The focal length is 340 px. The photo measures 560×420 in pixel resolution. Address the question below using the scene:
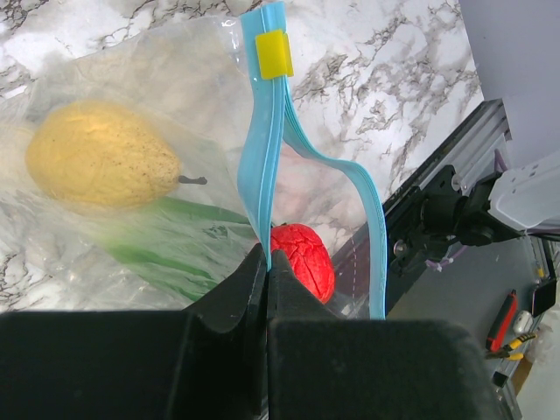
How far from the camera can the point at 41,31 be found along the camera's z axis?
0.877ft

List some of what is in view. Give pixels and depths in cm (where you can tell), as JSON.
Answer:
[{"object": "light blue zipper", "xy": [262, 175]}, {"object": "yellow fruit", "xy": [101, 156], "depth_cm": 22.8}, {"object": "red fruit", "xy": [302, 260], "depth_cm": 22.9}, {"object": "yellow slider", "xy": [274, 54]}]

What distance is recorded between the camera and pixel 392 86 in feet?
1.64

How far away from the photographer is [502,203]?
41.0 cm

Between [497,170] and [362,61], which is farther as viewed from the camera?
[497,170]

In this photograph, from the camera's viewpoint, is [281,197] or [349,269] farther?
[349,269]

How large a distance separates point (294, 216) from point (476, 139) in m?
0.44

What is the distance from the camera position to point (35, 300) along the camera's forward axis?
278mm

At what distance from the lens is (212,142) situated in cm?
34.9

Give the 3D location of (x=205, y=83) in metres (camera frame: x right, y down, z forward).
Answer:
(-0.078, -0.131, 0.343)

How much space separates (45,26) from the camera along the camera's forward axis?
0.27 meters

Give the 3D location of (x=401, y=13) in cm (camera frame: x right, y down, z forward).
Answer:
(17.4, -29.4, 49.8)

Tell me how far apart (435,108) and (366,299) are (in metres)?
0.33

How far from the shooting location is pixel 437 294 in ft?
1.97

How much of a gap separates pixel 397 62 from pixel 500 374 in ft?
2.31

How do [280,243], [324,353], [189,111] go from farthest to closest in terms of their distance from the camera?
[189,111], [280,243], [324,353]

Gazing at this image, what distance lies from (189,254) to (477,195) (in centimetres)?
39.2

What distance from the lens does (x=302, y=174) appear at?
0.42 metres
